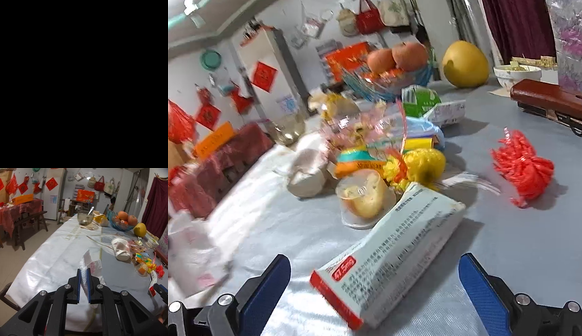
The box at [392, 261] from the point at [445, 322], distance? approximately 0.049 metres
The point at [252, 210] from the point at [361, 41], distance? approximately 2.362 metres
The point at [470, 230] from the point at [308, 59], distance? approximately 2.730 metres
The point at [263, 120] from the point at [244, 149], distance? approximately 1.334 metres
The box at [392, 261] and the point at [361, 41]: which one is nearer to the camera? the box at [392, 261]
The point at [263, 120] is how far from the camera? approximately 2.693 metres
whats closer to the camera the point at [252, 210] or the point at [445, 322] the point at [445, 322]
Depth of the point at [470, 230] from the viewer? approximately 0.137 metres
